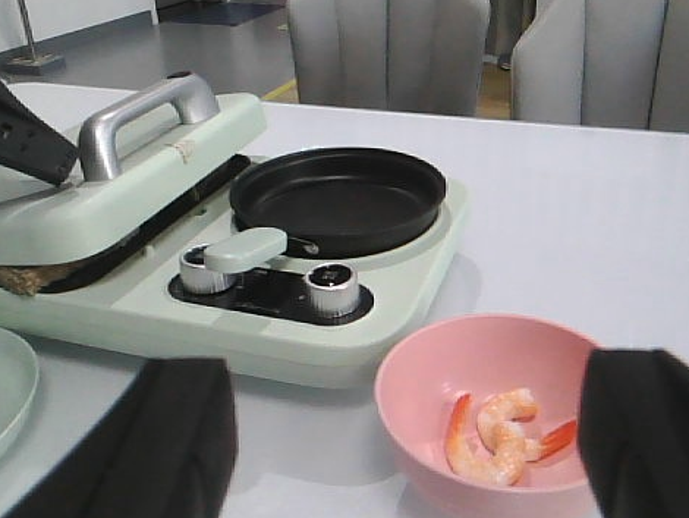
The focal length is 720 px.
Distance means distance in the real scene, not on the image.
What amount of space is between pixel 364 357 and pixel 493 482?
94mm

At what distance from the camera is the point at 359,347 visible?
15.91 inches

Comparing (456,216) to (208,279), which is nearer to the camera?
(208,279)

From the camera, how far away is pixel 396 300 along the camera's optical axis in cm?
43.9

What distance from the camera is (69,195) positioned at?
1.470ft

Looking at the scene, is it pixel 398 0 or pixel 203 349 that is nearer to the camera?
pixel 203 349

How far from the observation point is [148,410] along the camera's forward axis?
0.091 m

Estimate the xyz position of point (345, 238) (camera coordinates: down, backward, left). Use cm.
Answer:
(-1.4, -47.9, -0.1)

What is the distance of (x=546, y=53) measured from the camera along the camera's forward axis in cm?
122.0

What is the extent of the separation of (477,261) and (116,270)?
0.280 meters

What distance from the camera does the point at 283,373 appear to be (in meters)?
0.427

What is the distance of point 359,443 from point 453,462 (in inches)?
2.38

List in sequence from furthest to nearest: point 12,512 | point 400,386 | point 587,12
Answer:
point 587,12, point 400,386, point 12,512

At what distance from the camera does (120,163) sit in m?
0.484

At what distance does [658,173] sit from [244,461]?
537 mm

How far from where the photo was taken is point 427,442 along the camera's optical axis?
1.297ft

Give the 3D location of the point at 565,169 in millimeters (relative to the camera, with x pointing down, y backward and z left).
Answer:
(-95, -756, -236)

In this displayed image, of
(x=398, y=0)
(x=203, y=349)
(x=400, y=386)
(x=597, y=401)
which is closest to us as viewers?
(x=597, y=401)

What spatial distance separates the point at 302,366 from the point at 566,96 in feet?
3.267

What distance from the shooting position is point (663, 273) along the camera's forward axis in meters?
0.565

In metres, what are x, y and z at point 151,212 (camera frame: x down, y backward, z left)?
(-0.031, -0.485, 0.127)

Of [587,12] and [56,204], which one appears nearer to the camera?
[56,204]

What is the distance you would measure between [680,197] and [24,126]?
57.1 cm
